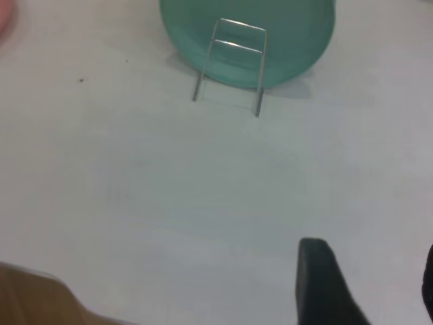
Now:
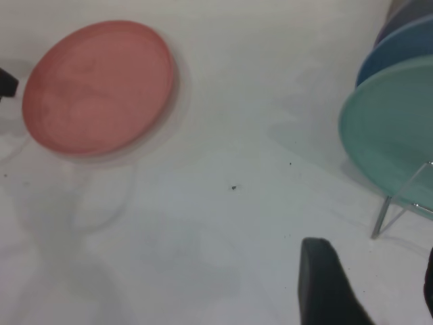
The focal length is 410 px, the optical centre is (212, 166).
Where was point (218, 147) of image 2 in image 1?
[63, 52]
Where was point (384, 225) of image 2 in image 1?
[199, 92]
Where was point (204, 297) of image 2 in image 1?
[68, 157]
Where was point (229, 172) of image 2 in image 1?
[75, 69]
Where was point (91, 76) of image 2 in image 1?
out of view
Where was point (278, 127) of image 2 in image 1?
[113, 36]
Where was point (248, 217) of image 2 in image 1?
[98, 99]
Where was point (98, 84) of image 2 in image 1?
out of view
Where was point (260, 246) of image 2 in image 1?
[110, 117]
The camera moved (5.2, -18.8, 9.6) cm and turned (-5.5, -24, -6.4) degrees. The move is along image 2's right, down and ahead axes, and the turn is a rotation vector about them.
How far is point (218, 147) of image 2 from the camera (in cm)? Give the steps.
In image 1: (63, 52)
Lens distortion: small
Without the rotation = (63, 52) rotated by (5.5, 24, 6.4) degrees = (254, 9)
Disparity in y = 9 - 147 = -138 px
Pixels from centre = 9 - 166 = -157 px
Depth = (focal length × move down - pixels from centre × move ahead) / disparity = (410 × (-18.8) - (-157) × 9.6) / (-138) = (-7708 - (-1507.2)) / (-138) = -6200.8 / (-138) = 44.9 cm
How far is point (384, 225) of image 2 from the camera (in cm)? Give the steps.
In image 1: (199, 92)
Lens distortion: small
Without the rotation = (199, 92) rotated by (5.5, 24, 6.4) degrees = (393, 51)
Disparity in y = 51 - 225 = -174 px
Pixels from centre = 51 - 166 = -115 px
Depth = (focal length × move down - pixels from centre × move ahead) / disparity = (410 × (-18.8) - (-115) × 9.6) / (-174) = (-7708 - (-1104)) / (-174) = -6604 / (-174) = 38.0 cm
